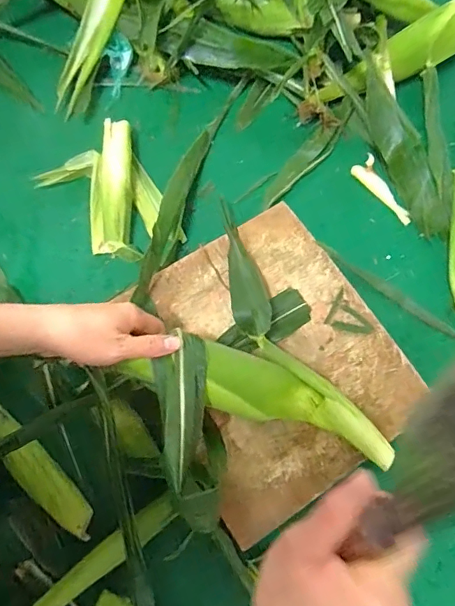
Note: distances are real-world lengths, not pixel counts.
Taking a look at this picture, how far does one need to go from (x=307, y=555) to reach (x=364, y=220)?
427 mm

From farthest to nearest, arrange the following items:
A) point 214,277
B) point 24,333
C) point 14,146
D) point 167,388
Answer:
point 14,146
point 214,277
point 167,388
point 24,333

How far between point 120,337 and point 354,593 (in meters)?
0.260

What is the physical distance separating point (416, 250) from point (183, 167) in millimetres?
300

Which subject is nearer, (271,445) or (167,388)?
(167,388)

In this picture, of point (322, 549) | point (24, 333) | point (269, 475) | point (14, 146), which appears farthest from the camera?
point (14, 146)

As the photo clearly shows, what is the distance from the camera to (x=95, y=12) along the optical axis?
1.932ft

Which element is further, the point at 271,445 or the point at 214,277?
the point at 214,277

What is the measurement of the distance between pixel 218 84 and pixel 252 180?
0.146 m

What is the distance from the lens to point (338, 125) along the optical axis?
1.992 feet

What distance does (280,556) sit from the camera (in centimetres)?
26.9

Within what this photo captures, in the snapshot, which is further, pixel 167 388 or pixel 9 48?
pixel 9 48

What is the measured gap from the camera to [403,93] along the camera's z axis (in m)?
0.639

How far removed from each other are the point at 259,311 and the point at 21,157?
14.02 inches

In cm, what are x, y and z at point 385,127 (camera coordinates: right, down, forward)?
(18.3, -20.3, 53.7)

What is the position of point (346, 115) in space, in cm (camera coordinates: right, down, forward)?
(15.8, -24.8, 61.5)

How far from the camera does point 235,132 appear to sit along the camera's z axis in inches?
23.91

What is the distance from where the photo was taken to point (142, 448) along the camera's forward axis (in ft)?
1.543

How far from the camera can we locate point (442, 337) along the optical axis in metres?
0.534

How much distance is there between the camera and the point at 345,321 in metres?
0.522

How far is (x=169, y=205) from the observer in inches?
21.11

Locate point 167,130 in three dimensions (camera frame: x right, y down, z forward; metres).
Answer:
(-0.078, -0.225, 0.609)

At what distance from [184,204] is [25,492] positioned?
351 millimetres
